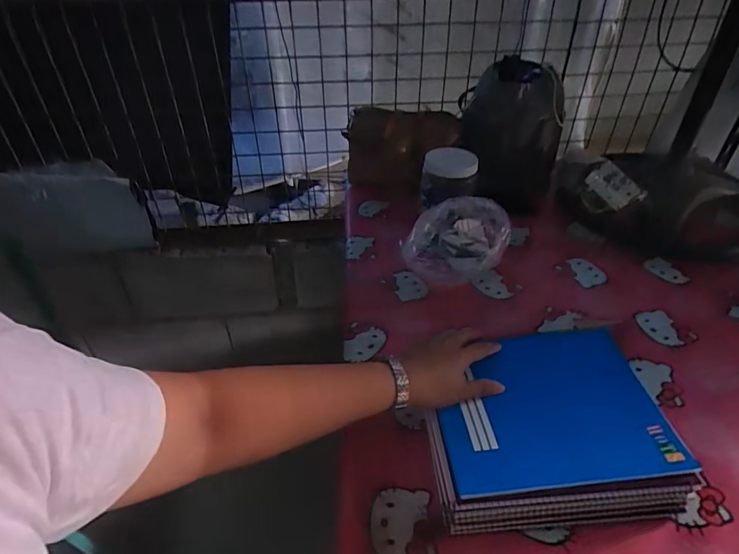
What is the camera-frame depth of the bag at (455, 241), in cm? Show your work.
Edges: (402, 241), (509, 241)
Real size across the line of sight ≈ 18.5 cm
Size in pixels = 509 − 402 = 107 px
Focal length ≈ 470 px
Depth = focal length × real size ÷ size in pixels = 470 × 18.5 ÷ 107 = 81.3 cm
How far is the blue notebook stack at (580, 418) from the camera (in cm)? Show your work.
Edges: (432, 459), (697, 460)
Real size across the line of sight ≈ 30.8 cm
Size in pixels = √((697 − 432)² + (460 − 459)²) = 265 px
Depth = focal length × real size ÷ size in pixels = 470 × 30.8 ÷ 265 = 54.6 cm
